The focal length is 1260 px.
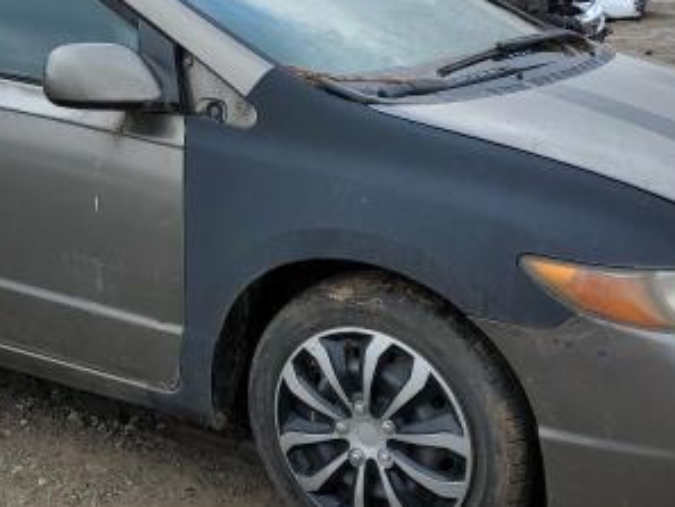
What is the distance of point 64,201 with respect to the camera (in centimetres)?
313

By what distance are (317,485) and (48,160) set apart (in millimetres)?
1045

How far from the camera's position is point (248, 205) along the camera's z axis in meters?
2.91

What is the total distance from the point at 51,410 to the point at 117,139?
110cm

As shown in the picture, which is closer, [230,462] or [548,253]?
[548,253]

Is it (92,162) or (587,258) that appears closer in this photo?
(587,258)

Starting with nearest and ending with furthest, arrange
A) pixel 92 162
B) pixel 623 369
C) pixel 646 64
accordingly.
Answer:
pixel 623 369 → pixel 92 162 → pixel 646 64

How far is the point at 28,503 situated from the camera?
3.27 m

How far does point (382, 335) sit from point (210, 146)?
601 millimetres

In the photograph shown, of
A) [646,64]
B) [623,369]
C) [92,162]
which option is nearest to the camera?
[623,369]

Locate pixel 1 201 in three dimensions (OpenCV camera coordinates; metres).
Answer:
(-0.88, -0.14, 3.23)

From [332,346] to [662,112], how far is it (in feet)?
3.44

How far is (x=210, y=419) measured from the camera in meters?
3.18

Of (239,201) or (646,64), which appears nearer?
(239,201)

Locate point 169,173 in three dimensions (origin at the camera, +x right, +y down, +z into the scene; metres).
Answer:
(-0.40, -0.19, 2.99)

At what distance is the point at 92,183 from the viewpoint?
3.08m

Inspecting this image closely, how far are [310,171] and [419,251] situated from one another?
322 mm

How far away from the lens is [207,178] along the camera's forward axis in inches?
116

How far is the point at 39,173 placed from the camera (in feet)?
10.3

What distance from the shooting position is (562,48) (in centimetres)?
377

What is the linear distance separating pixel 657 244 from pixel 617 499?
546 millimetres

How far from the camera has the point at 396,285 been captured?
2857mm

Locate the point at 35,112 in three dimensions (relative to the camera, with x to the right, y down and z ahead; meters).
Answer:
(-0.77, -0.36, 3.15)
